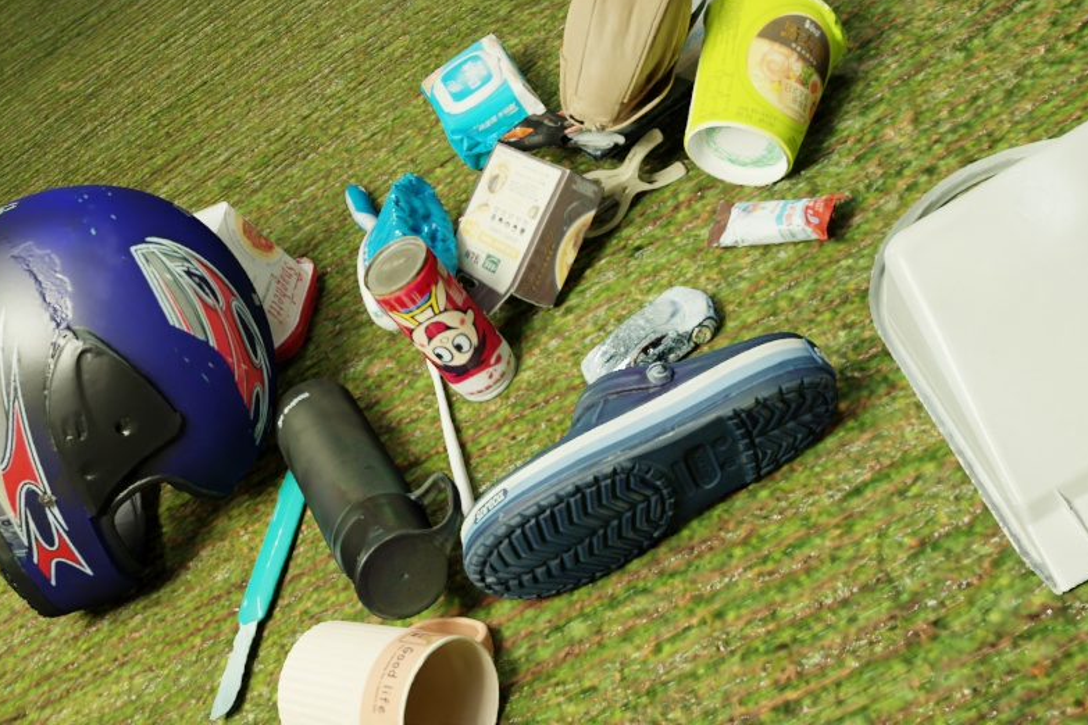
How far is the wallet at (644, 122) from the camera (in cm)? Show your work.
Opposite edges: (570, 146), (692, 81)
Physical size across the view ≈ 11.3 cm
Apparent size = √((692 − 570)² + (146 − 81)²) = 138 px
Focal length ≈ 1280 px
Distance from the camera = focal length × physical size ÷ apparent size = 1280 × 11.3 ÷ 138 = 104.8 cm
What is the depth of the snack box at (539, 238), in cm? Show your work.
Opposite edges: (552, 163), (486, 312)
Physical size across the view ≈ 12.8 cm
Apparent size = √((552 − 486)² + (312 − 163)²) = 163 px
Distance from the camera = focal length × physical size ÷ apparent size = 1280 × 12.8 ÷ 163 = 100.5 cm
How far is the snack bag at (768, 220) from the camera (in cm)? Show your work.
Opposite edges: (707, 243), (844, 196)
Physical size across the view ≈ 10.2 cm
Apparent size = √((844 − 707)² + (243 − 196)²) = 145 px
Distance from the camera = focal length × physical size ÷ apparent size = 1280 × 10.2 ÷ 145 = 90.0 cm
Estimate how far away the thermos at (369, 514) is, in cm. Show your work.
Opposite edges: (302, 383), (435, 603)
Physical size across the view ≈ 17.6 cm
Apparent size = √((435 − 302)² + (603 − 383)²) = 257 px
Distance from the camera = focal length × physical size ÷ apparent size = 1280 × 17.6 ÷ 257 = 87.7 cm
